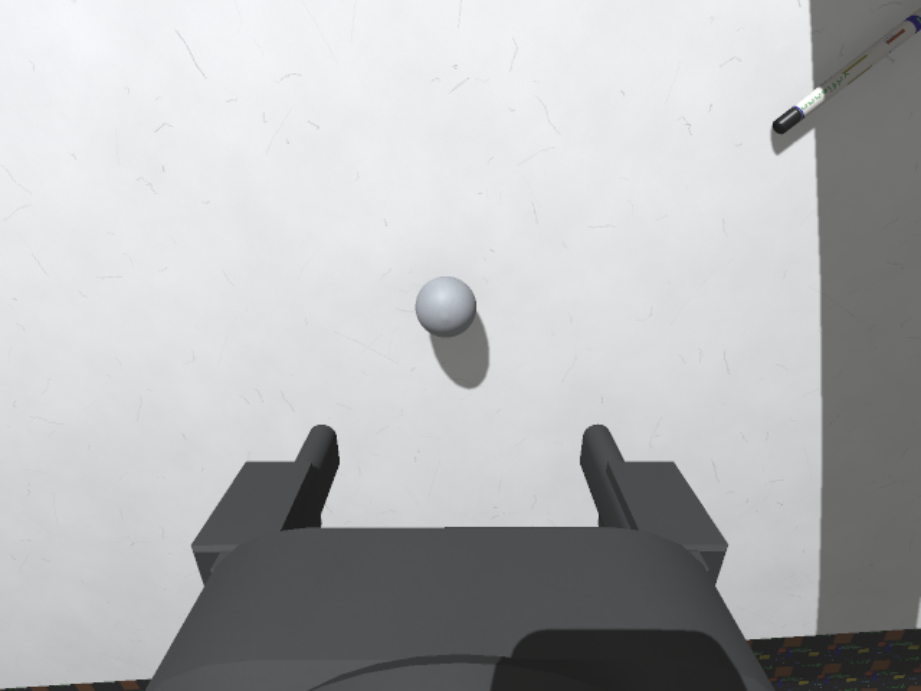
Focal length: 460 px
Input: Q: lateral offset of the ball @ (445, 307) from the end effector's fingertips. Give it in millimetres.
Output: left 8
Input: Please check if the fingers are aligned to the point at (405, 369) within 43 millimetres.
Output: no
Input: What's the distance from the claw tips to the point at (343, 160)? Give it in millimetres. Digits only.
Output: 184
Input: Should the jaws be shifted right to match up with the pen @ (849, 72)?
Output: yes
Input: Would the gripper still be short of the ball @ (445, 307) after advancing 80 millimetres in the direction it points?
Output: yes
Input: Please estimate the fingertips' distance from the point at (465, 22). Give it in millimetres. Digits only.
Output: 211
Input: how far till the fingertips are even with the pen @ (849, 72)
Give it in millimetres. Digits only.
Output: 140
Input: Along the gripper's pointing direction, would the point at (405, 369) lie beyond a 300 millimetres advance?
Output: no
